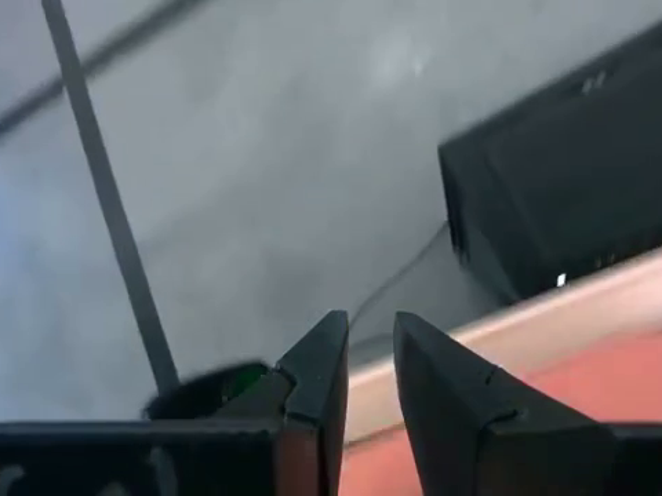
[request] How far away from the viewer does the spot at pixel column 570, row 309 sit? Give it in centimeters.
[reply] 17.2 centimeters
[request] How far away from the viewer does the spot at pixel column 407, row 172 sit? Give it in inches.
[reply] 40.8 inches
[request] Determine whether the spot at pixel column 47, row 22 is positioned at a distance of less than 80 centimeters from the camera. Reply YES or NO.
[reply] NO
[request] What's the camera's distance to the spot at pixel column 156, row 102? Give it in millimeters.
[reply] 1284 millimeters
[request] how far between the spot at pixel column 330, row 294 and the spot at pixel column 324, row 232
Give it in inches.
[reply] 5.9 inches
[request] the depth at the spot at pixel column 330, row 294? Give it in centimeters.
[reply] 105.6 centimeters
